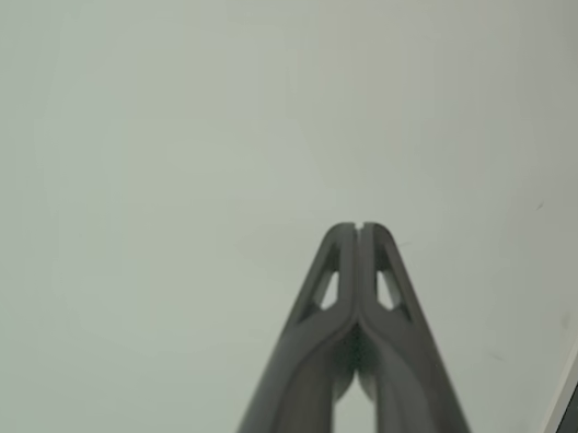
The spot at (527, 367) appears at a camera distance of 79.7 centimeters.
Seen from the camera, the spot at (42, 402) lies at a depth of 90.9 centimeters.
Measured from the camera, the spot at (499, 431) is 86.6 centimeters away.
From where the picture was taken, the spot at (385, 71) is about 60.5 centimeters away.
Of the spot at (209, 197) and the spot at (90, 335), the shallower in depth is the spot at (209, 197).
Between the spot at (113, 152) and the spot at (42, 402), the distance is 47.0 centimeters.
